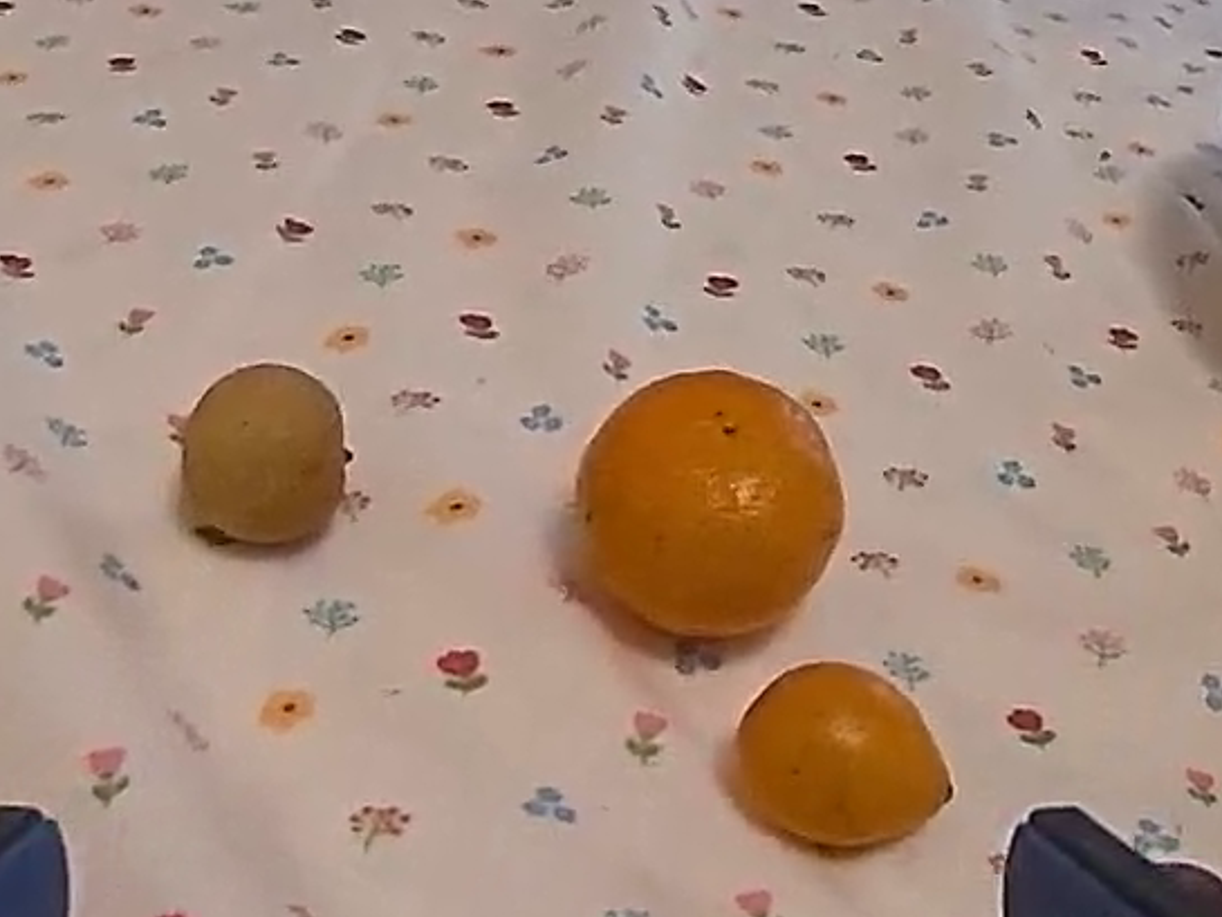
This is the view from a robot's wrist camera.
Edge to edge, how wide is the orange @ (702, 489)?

0.039 meters

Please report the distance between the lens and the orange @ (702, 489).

0.234 meters

